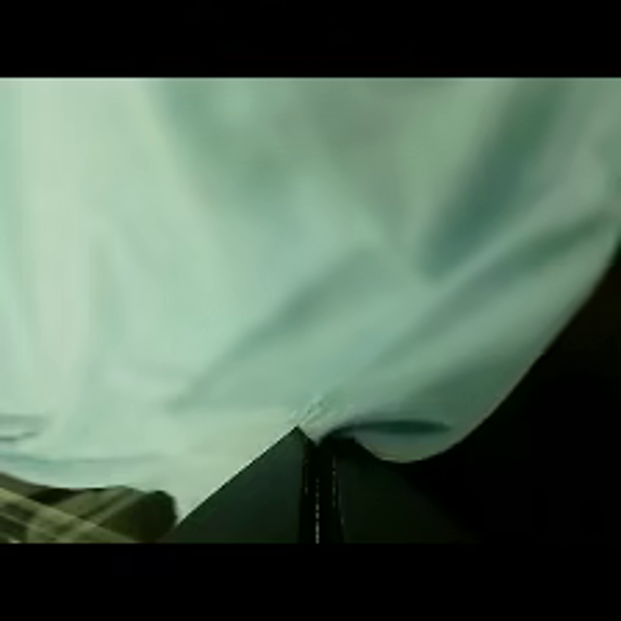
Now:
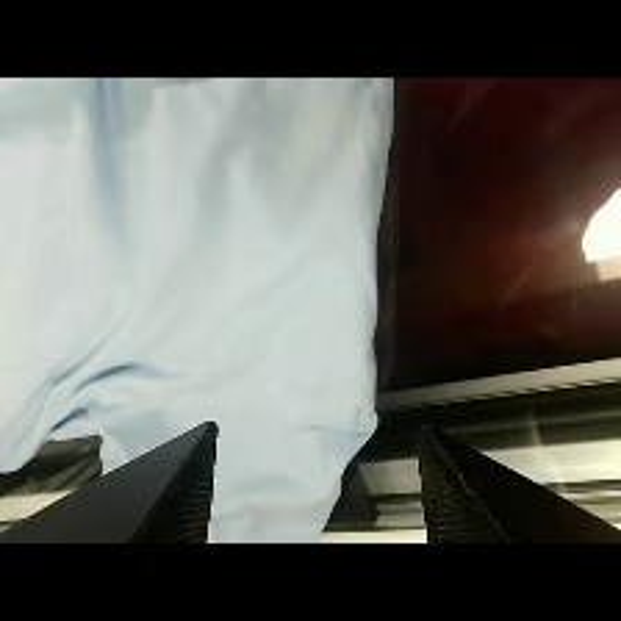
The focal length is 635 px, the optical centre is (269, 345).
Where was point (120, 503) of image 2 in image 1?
on the gripper
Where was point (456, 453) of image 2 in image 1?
on the gripper
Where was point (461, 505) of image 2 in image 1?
on the gripper
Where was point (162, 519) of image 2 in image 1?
on the gripper
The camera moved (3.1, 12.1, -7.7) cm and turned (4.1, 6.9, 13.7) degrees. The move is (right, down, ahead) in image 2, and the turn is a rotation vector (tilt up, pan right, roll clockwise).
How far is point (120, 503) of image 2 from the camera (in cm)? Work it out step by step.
Match in image 1: it moves with the camera, so can't triangulate
Estimated depth ≈ 11.4 cm
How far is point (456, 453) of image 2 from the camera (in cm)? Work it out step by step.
Match in image 1: it moves with the camera, so can't triangulate
Estimated depth ≈ 14.3 cm
